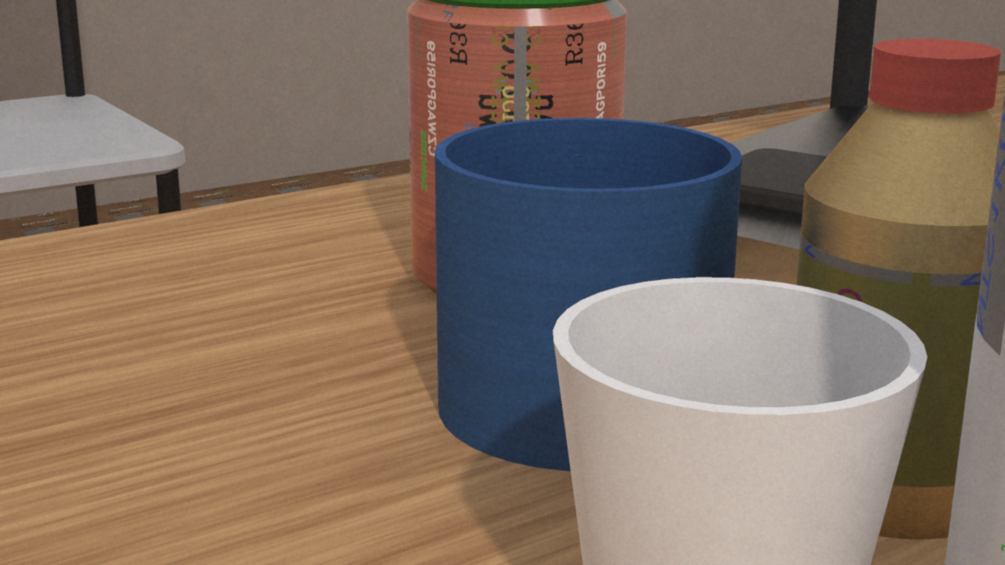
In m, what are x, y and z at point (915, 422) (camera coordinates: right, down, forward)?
(0.102, 0.035, 0.338)

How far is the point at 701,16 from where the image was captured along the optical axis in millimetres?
3919

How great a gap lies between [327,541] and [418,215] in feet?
0.616

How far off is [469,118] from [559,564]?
19.2cm

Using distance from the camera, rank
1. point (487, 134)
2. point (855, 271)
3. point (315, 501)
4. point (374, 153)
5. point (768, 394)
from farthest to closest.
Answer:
1. point (374, 153)
2. point (487, 134)
3. point (315, 501)
4. point (855, 271)
5. point (768, 394)

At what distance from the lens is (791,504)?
9.58 inches

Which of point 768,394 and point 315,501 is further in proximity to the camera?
point 315,501

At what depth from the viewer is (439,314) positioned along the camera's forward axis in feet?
1.328

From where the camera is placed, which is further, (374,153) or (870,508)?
(374,153)

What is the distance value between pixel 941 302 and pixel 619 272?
0.083 m

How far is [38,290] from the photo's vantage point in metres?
0.524

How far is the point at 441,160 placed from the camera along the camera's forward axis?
1.270 feet

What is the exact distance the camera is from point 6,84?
2.923 meters

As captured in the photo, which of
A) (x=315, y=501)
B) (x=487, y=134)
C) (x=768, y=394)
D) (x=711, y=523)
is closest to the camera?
(x=711, y=523)

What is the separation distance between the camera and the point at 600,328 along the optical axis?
0.289m

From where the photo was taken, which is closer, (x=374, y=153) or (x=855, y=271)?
(x=855, y=271)

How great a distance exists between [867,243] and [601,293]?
0.078m

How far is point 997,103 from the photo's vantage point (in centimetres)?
86.2

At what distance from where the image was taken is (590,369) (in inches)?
9.93

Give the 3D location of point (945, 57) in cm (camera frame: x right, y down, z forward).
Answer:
(10.5, -5.3, 32.4)

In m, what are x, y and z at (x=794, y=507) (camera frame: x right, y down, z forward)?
(0.052, 0.040, 0.244)

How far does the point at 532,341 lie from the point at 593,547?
4.38 inches

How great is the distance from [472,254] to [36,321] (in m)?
0.199
